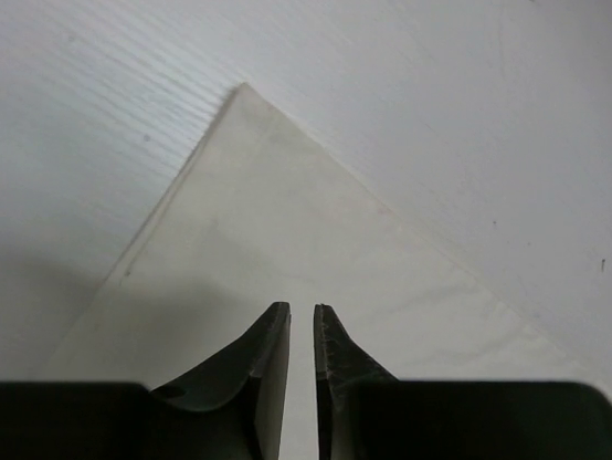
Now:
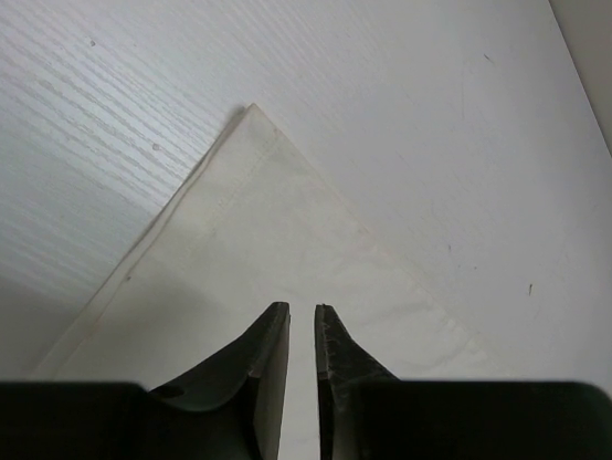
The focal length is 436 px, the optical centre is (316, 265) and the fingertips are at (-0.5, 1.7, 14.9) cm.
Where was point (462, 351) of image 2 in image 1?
[516, 337]
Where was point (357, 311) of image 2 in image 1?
[383, 297]
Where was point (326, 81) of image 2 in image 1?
[330, 48]
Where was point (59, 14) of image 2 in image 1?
[33, 12]
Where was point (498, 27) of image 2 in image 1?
out of view
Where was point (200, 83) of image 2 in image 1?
[187, 66]
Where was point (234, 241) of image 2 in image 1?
[238, 230]
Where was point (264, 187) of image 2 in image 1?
[266, 171]
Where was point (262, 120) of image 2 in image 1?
[255, 100]
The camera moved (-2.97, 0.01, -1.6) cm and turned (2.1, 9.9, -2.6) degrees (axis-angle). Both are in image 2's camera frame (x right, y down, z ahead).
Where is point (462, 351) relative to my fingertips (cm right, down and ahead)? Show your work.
In image 1: (516, 337)
Lens distortion: small
Without the rotation = (516, 337) rotated by (-2.1, -9.9, 2.6) degrees = (428, 356)
Parallax in x = 428 - 462 = -34 px
Pixels from centre = 428 - 316 = 112 px
Depth = (focal length · move right - pixels from centre · move ahead) / parallax = (436 · (-2.97) - 112 · (-1.6)) / (-34) = (-1294.92 - (-179.2)) / (-34) = -1115.72 / (-34) = 32.8 cm
Right of the camera = (x - centre x) · depth / focal length = (462 - 316) · 32.8 / 436 = 11.0 cm
Down from the camera = (y - centre y) · depth / focal length = (351 - 265) · 32.8 / 436 = 6.5 cm
Offset = (right, down, depth) - fingertips = (11.0, 6.5, 32.8) - (-0.5, 1.7, 14.9) = (11.5, 4.8, 17.9) cm
Between the fingers? no
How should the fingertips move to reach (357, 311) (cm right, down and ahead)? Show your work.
In image 1: (383, 297)
Lens distortion: small
Without the rotation = (383, 297) rotated by (-2.1, -9.9, 2.6) degrees = (305, 314)
Parallax in x = 305 - 357 = -52 px
Pixels from centre = 305 - 316 = -11 px
Depth = (focal length · move right - pixels from centre · move ahead) / parallax = (436 · (-2.97) - (-11) · (-1.6)) / (-52) = (-1294.92 - 17.6) / (-52) = -1312.52 / (-52) = 25.2 cm
Right of the camera = (x - centre x) · depth / focal length = (357 - 316) · 25.2 / 436 = 2.4 cm
Down from the camera = (y - centre y) · depth / focal length = (311 - 265) · 25.2 / 436 = 2.7 cm
Offset = (right, down, depth) - fingertips = (2.4, 2.7, 25.2) - (-0.5, 1.7, 14.9) = (2.9, 1.0, 10.3) cm
Between the fingers? no
